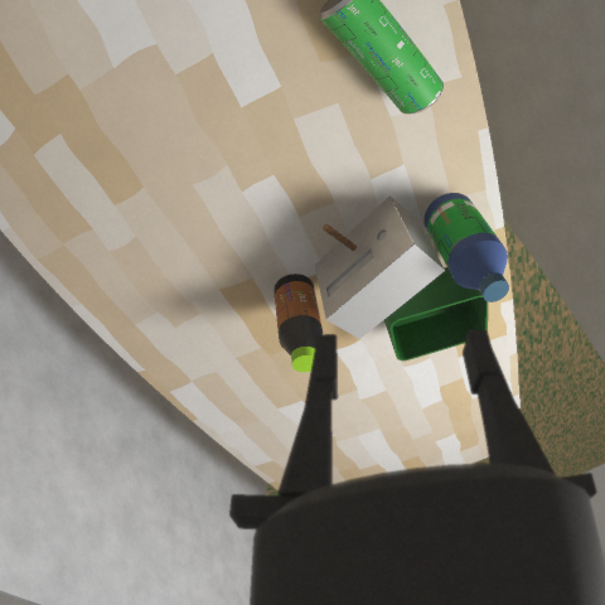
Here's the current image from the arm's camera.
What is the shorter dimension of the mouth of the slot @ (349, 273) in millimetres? 17
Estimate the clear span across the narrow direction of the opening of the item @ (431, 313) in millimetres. 83
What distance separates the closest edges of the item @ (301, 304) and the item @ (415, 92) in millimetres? 245
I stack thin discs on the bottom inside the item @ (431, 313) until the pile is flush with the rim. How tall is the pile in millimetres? 64
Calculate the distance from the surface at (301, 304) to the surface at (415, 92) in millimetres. 274
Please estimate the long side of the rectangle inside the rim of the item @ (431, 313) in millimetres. 129
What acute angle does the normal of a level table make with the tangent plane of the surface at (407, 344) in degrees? 0
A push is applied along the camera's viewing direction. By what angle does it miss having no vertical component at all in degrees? 47
